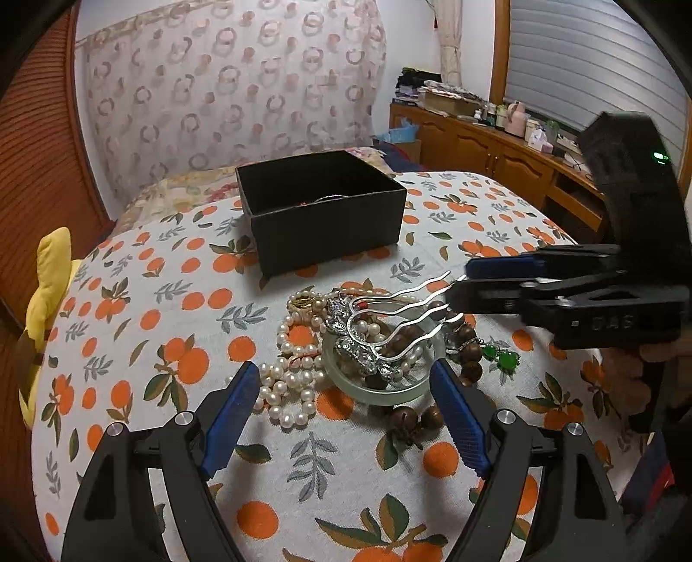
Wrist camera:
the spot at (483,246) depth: 25.3 cm
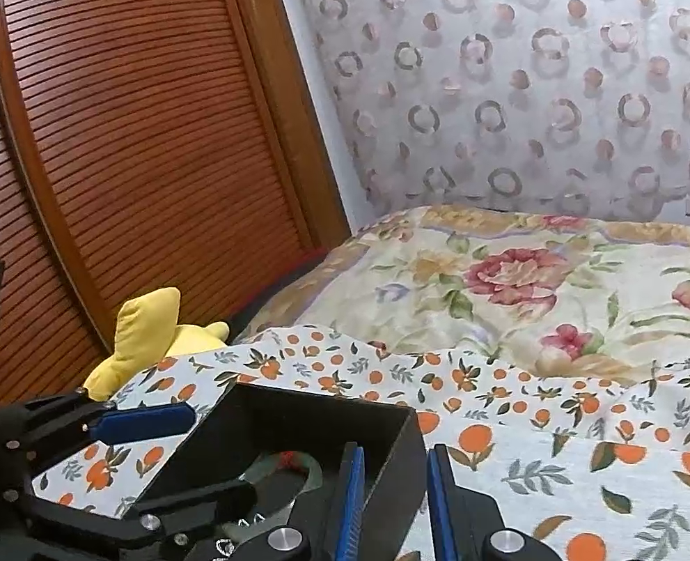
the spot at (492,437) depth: 23.5 cm
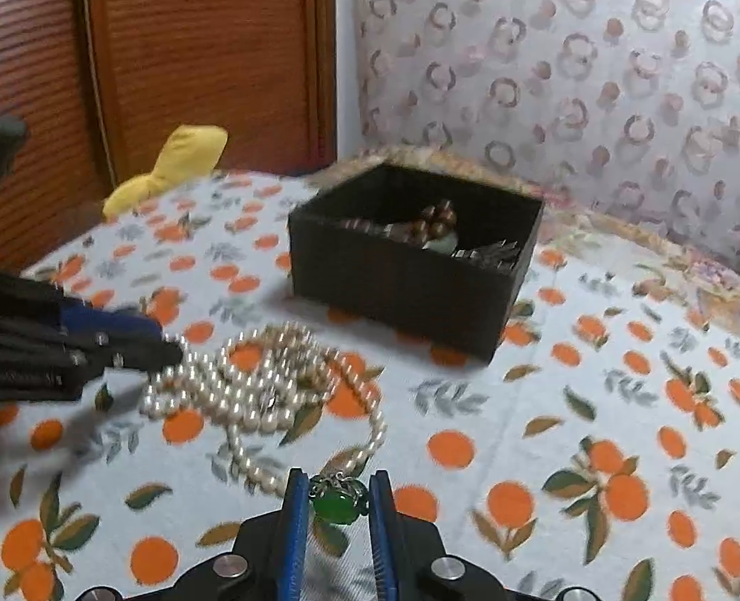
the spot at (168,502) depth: 14.9 cm
